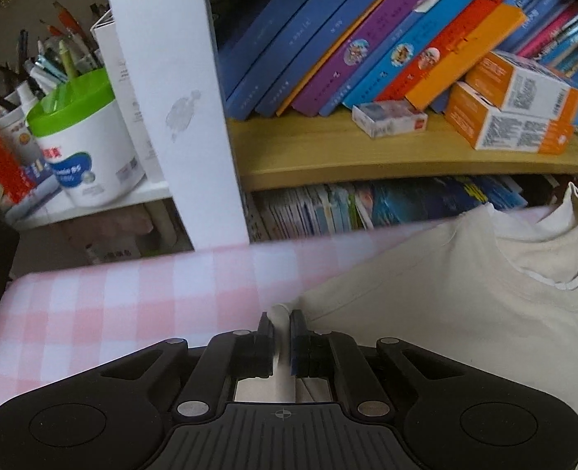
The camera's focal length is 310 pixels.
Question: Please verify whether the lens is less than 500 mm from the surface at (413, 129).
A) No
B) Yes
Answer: B

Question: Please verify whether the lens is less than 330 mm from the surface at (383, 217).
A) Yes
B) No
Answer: A

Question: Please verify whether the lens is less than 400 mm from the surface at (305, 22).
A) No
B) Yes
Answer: B

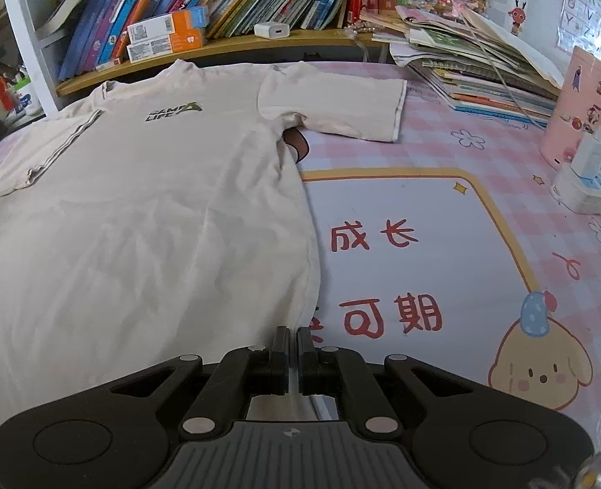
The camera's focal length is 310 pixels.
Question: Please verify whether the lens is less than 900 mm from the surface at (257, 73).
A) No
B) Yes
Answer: B

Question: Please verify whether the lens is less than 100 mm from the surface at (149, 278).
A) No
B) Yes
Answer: A

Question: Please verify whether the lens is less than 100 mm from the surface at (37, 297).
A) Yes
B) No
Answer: B

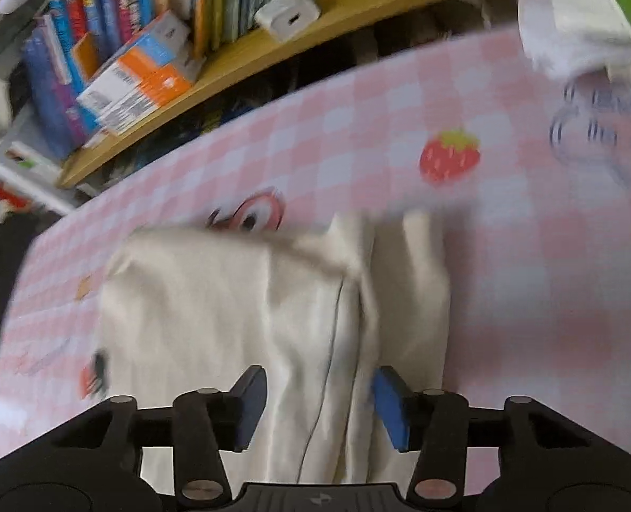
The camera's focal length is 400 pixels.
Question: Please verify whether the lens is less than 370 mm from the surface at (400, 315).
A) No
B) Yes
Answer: B

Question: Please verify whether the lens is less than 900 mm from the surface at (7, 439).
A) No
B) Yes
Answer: B

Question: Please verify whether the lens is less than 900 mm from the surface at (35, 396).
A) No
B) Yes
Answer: B

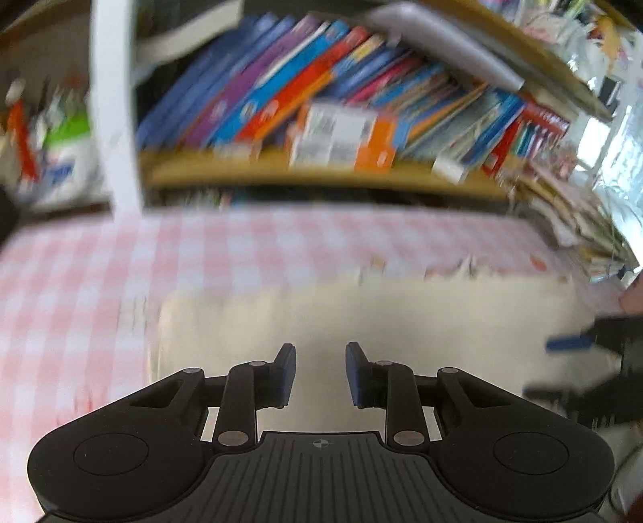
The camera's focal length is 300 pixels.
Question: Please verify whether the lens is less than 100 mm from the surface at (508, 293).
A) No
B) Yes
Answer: A

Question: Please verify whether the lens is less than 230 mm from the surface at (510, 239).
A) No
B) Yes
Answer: A

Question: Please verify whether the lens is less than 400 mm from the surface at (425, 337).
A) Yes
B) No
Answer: A

